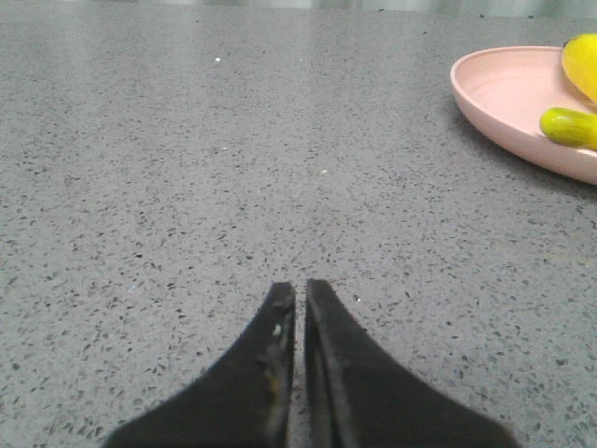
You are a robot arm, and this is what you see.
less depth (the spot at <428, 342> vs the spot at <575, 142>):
The spot at <428, 342>
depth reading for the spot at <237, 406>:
61 millimeters
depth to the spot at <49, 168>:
250 millimeters
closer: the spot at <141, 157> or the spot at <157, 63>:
The spot at <141, 157>
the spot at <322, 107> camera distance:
333 millimeters
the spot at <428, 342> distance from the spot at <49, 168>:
211 millimeters
